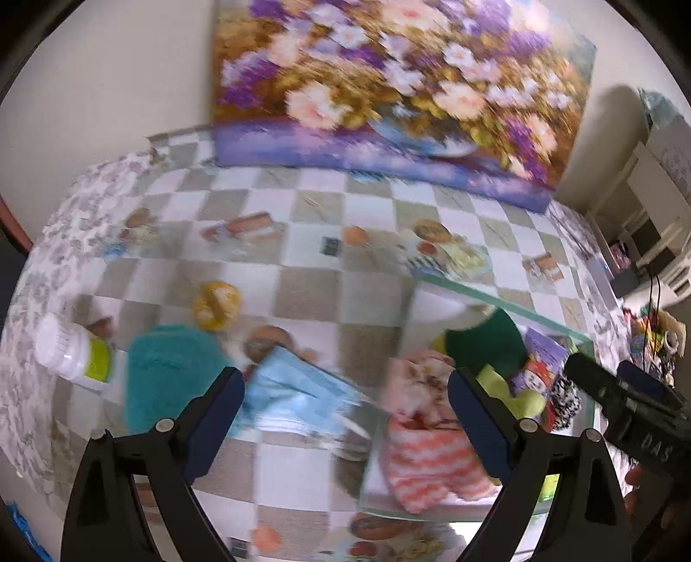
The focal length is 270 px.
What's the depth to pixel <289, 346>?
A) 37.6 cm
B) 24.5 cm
B) 24.5 cm
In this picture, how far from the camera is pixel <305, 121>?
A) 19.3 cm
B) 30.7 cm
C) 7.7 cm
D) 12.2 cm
B) 30.7 cm
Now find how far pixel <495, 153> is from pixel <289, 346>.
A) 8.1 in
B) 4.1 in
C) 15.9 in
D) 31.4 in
C) 15.9 in
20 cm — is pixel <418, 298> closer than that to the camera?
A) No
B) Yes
A) No
